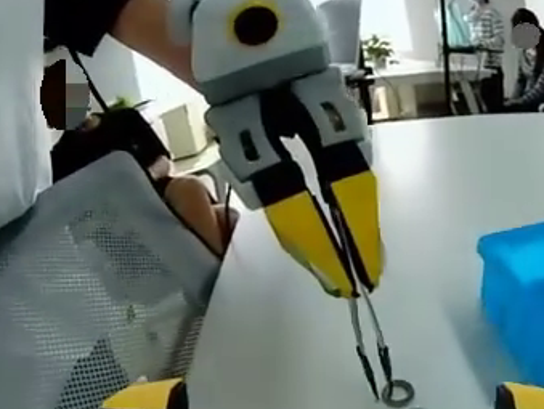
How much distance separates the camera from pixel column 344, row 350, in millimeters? 208 mm, roughly.
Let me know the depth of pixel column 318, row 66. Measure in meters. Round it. Its depth is about 0.19 m.
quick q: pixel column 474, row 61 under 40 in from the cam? No
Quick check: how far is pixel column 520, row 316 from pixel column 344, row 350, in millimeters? Straight line: 117 mm.
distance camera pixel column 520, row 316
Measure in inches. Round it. Pixel column 520, row 316 sits about 6 in away.
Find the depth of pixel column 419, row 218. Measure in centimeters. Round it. I'd estimate 33 cm.
